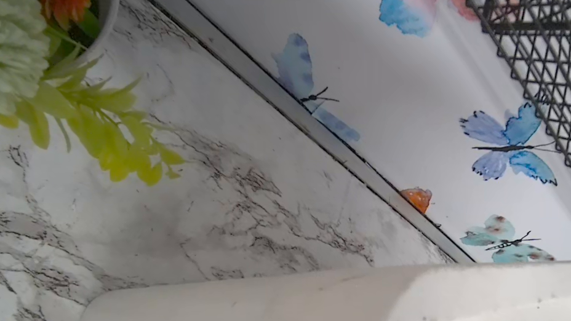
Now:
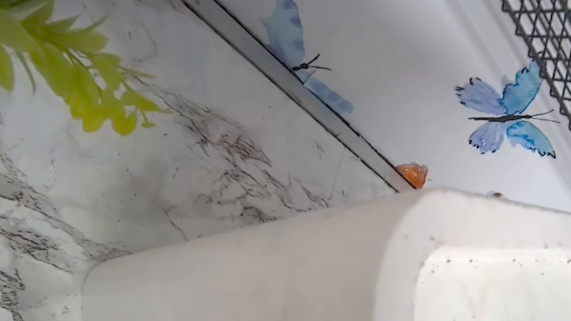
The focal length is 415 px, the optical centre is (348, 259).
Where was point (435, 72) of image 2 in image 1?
[439, 103]
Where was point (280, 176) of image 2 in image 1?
[289, 205]
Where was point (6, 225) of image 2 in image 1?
[30, 263]
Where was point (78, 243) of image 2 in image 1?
[98, 278]
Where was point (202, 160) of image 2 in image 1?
[215, 193]
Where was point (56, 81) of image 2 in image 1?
[89, 139]
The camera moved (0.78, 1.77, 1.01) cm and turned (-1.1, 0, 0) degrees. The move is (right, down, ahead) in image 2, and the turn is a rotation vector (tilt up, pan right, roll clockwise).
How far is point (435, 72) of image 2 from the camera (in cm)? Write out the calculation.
Same point in image 1: (439, 103)
Lens distortion: small, but non-square pixels can throw off triangulation
Depth ≈ 40.8 cm
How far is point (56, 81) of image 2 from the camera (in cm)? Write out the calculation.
Same point in image 1: (89, 139)
Lens distortion: small, but non-square pixels can throw off triangulation
Depth ≈ 18.5 cm
